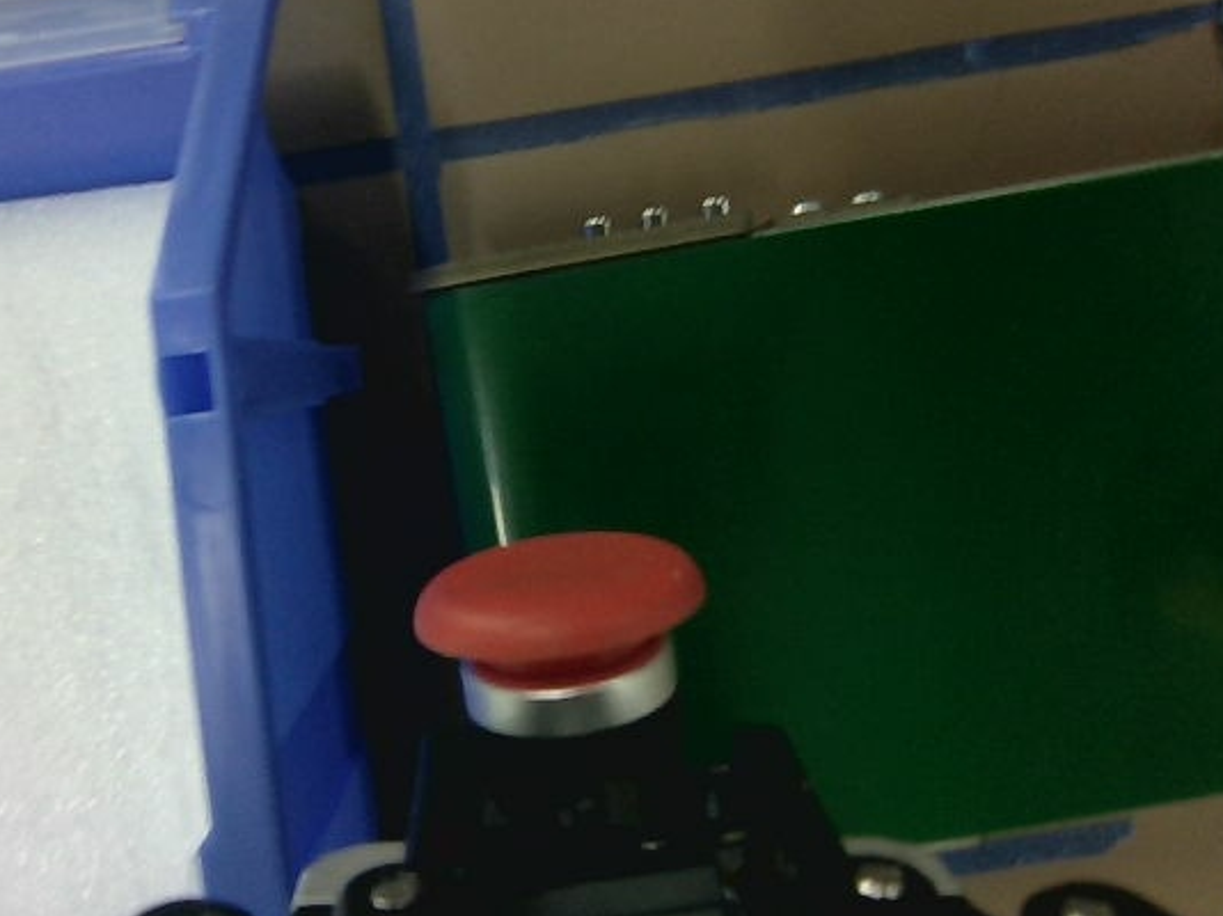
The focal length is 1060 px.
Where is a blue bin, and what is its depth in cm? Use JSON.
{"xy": [117, 76], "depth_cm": 23.9}
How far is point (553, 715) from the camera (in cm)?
13.3
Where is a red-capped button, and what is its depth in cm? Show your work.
Position in the image: (546, 610)
Edge pixels: (420, 638), (702, 578)
Size in pixels = √((702 − 420)² + (638 − 578)²) = 288 px
Actual size ≈ 3.9 cm
Depth = focal length × actual size ÷ size in pixels = 1060 × 3.9 ÷ 288 = 14.4 cm
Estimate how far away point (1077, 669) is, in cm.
23.6
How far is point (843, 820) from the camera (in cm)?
23.7
